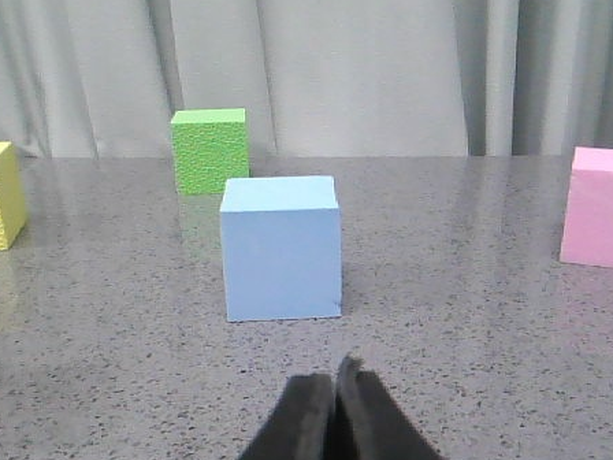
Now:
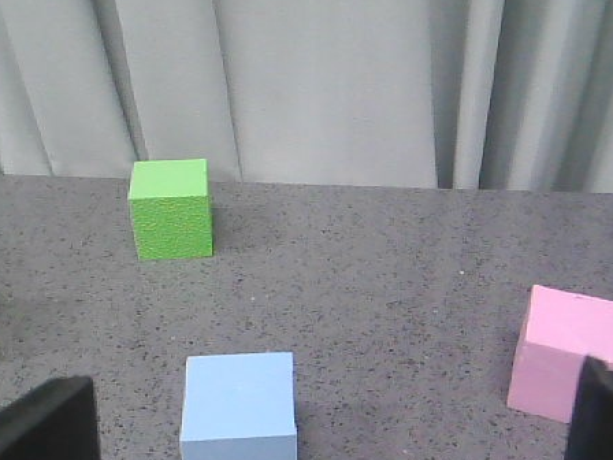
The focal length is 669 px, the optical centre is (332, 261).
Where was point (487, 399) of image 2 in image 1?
[539, 258]
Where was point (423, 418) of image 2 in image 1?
[471, 269]
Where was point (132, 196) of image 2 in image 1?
[174, 122]
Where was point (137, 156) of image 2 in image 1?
hidden
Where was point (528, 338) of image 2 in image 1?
[576, 168]
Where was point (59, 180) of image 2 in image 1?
[104, 159]
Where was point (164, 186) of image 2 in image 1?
[205, 117]
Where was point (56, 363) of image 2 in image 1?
[94, 246]
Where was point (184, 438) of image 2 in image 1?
[224, 216]
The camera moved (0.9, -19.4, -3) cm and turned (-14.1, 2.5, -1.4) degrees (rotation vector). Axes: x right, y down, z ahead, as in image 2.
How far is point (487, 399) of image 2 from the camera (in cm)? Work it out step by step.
Same point in image 1: (539, 258)
Lens distortion: small
Without the rotation = (539, 258) rotated by (14.1, -2.5, 1.4) degrees = (515, 96)
Parallax in y = 96 - 399 = -303 px
Pixels from centre = 96 - 261 = -165 px
Depth = (focal length * move down - pixels from centre * move ahead) / parallax = (669 * (-19.4) - (-165) * (-3)) / (-303) = (-12978.6 - 495) / (-303) = -13473.6 / (-303) = 44.5 cm
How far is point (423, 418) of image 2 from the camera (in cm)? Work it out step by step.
Same point in image 1: (471, 269)
Lens distortion: small
Without the rotation = (471, 269) rotated by (14.1, -2.5, 1.4) degrees = (446, 105)
Parallax in y = 105 - 418 = -313 px
Pixels from centre = 105 - 261 = -156 px
Depth = (focal length * move down - pixels from centre * move ahead) / parallax = (669 * (-19.4) - (-156) * (-3)) / (-313) = (-12978.6 - 468) / (-313) = -13446.6 / (-313) = 43.0 cm
